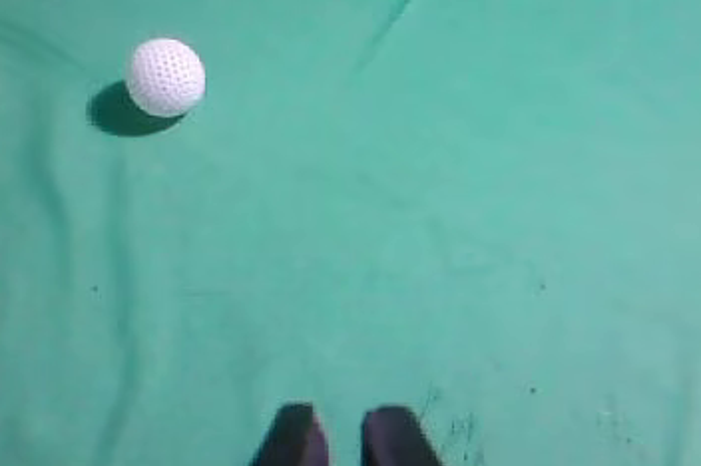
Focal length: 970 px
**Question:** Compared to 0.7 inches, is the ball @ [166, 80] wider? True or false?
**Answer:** True

